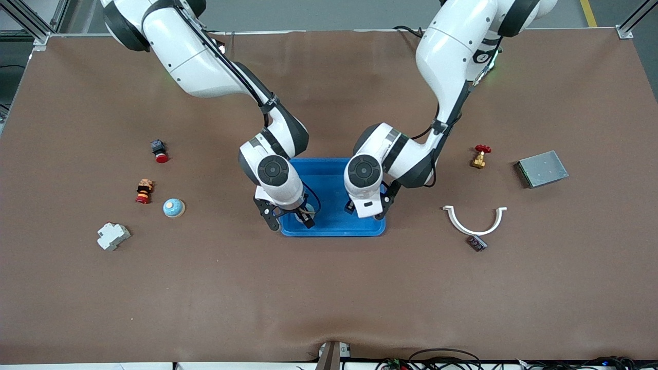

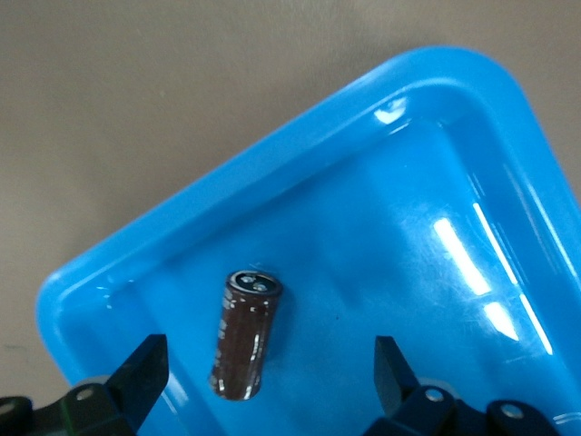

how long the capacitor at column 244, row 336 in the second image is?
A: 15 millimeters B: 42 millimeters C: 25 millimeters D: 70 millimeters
D
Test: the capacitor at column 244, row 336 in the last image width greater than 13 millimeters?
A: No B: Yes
B
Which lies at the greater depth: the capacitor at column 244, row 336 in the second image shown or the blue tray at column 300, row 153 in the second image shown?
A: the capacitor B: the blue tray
A
